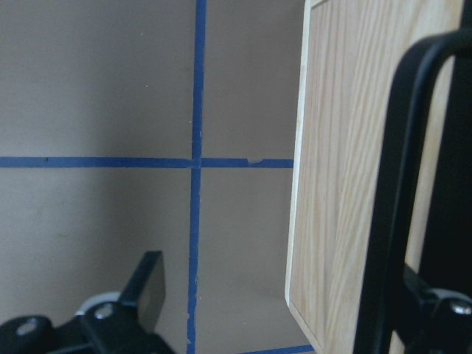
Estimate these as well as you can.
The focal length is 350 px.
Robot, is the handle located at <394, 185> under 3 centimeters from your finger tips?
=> No.
